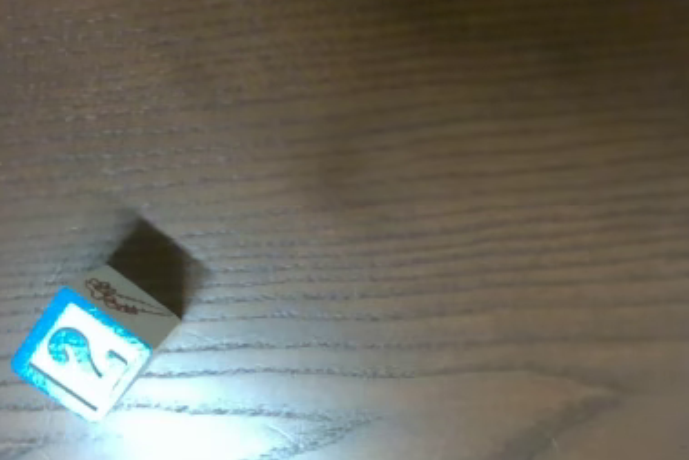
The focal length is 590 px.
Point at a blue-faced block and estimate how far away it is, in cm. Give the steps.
Pixel: (84, 357)
Edges: (35, 325), (126, 388)
Apparent size = sqrt((126 - 35)^2 + (388 - 325)^2) = 111 px
Physical size ≈ 2.9 cm
Distance = focal length * physical size / apparent size = 590 * 2.9 / 111 = 15.4 cm
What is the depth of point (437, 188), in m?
0.179
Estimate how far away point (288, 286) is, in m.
0.185
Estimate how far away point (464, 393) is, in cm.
19.5
